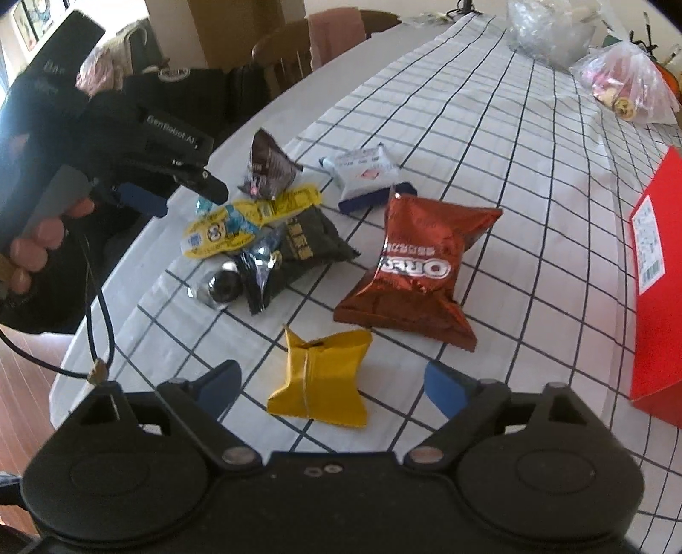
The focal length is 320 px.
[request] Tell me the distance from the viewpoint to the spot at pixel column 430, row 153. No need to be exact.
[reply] ~28 centimeters.
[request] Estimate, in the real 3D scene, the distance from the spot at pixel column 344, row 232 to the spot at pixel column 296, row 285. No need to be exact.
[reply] ~6 centimeters.
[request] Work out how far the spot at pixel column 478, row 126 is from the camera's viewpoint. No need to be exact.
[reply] ~30 centimeters.
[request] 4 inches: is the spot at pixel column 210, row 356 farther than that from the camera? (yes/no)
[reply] Yes.
